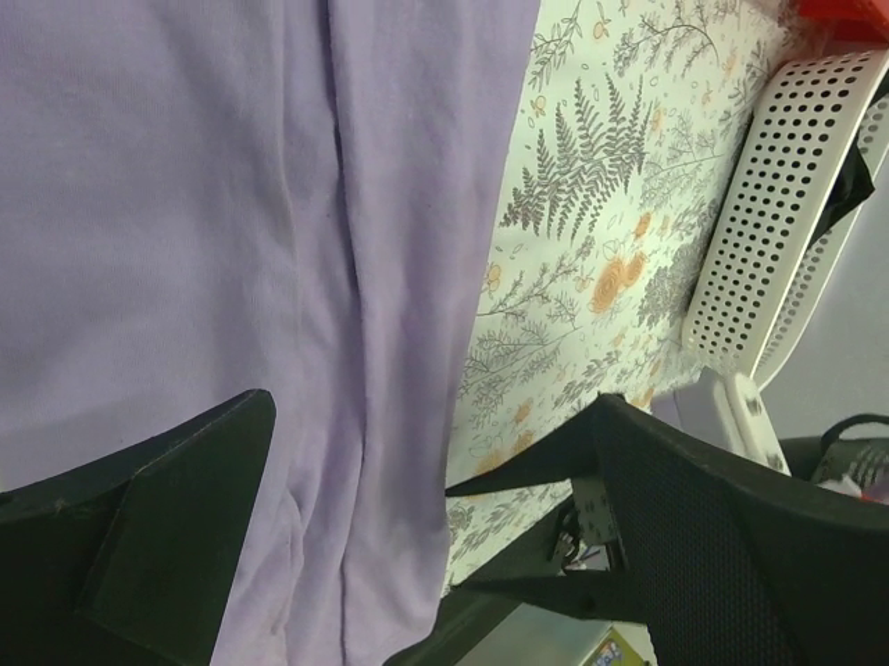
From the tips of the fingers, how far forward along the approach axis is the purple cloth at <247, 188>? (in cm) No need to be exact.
In the gripper's forward direction, the gap from the tips to the purple cloth at <247, 188> measures 7 cm.
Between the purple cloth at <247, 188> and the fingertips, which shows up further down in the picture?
In the picture, the fingertips appear further down.
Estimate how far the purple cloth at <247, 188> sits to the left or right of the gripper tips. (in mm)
The arm's lateral step to align the jaws with the purple cloth at <247, 188> is 61 mm left.
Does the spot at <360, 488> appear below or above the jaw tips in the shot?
The spot at <360, 488> appears below the jaw tips in the shot.
